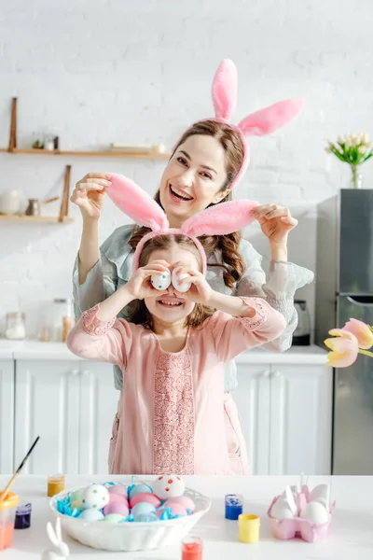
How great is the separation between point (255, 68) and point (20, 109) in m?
1.28

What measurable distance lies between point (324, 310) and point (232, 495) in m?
2.32

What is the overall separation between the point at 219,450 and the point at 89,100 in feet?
8.26

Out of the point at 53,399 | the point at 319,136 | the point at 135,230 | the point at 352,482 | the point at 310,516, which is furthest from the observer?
the point at 319,136

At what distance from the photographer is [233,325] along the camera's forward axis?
4.99 feet

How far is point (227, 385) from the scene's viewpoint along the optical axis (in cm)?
169

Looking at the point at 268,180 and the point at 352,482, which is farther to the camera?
the point at 268,180

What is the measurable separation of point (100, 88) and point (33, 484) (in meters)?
2.63

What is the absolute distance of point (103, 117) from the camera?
3549 millimetres

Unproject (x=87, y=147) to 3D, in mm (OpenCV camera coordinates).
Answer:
(-532, -707, 3555)

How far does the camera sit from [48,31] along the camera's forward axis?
3.52 m

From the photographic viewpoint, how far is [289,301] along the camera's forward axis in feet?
5.08

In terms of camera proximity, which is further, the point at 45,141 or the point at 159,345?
the point at 45,141

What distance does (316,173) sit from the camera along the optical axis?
3617 mm

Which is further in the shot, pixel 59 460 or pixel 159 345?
pixel 59 460

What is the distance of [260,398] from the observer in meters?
3.09

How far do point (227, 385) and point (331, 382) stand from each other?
156 cm

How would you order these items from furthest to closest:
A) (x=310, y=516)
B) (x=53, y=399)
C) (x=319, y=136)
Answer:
(x=319, y=136), (x=53, y=399), (x=310, y=516)

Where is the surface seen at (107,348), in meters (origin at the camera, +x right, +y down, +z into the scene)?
(-0.18, 0.15, 1.49)

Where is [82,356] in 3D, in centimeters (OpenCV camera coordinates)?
(-22, 16, 141)

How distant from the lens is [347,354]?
3.93ft

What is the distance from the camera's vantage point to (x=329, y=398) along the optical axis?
3.12 metres

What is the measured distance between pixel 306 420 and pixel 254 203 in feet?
6.17
